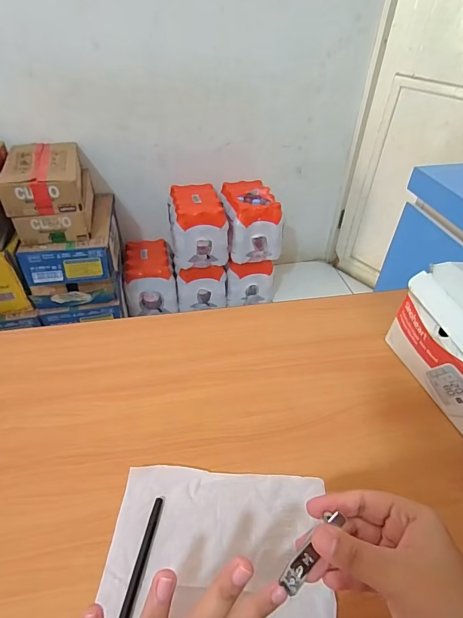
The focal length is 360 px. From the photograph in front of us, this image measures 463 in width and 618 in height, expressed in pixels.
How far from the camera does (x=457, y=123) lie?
4.272 feet

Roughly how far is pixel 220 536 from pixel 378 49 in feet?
5.634

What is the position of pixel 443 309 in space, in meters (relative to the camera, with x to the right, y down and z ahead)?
(0.223, 0.001, 0.384)

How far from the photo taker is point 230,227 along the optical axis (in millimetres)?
1441

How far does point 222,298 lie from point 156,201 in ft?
1.669

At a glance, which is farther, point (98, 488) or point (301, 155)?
point (301, 155)

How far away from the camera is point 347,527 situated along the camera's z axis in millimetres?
253

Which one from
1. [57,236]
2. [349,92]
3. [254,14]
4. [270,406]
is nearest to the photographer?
[270,406]

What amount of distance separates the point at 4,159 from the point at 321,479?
136.4cm

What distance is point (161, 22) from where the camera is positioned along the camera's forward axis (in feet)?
4.213

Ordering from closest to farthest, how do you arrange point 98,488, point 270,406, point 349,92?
point 98,488 < point 270,406 < point 349,92

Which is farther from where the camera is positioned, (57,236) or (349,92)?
(349,92)

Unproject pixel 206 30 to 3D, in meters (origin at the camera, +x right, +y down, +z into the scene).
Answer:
(-0.090, -1.004, 1.309)

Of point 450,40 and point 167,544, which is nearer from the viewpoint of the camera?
point 167,544

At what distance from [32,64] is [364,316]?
55.46 inches

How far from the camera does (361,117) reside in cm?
153.4

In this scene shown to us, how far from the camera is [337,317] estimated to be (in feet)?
1.734

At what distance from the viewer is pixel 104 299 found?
1.263 meters

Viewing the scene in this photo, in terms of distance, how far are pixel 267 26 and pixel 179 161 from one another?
573mm

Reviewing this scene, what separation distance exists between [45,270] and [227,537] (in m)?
1.074

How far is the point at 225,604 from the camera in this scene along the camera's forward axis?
0.652 ft

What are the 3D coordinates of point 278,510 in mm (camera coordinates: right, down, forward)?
(43, 182, 329)

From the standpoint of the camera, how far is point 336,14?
135.0 cm
